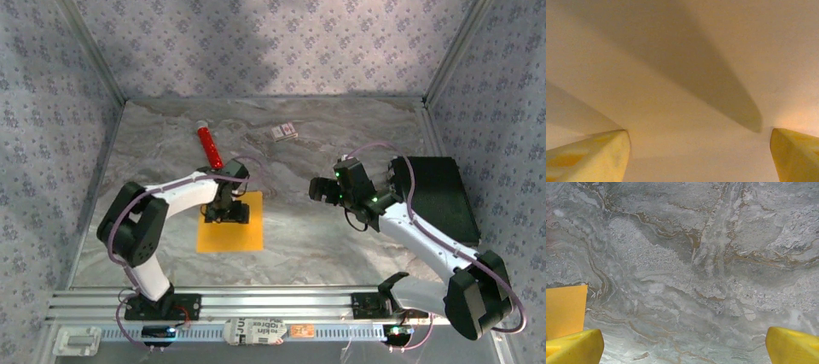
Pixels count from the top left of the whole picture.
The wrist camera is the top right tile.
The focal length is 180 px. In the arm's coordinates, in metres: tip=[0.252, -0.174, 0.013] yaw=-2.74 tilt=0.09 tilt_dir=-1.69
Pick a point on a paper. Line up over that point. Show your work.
Paper: pixel (694, 29)
Going straight down, the gripper lands at: (698, 137)
Offset right in the image ~ -0.001 m
Offset up in the image ~ 0.056 m
Image right, in the arm's axes = (cos(yaw), sin(yaw)) = (cos(-2.74), sin(-2.74)) = (-0.920, -0.391)
Image up, in the arm's axes = (-sin(yaw), cos(yaw)) = (0.391, -0.920)
Move = offset right * image right + offset up * image up = -0.001 * (-0.920, -0.391) + 0.056 * (0.391, -0.920) = (0.023, -0.051) m
Goal = tip + move = (0.252, -0.174) + (0.023, -0.051) = (0.275, -0.225) m
Distance to move = sqrt(0.023**2 + (-0.051)**2) = 0.056 m
Lined up before the move (within 0.02 m)? 0.056 >= 0.02, so no
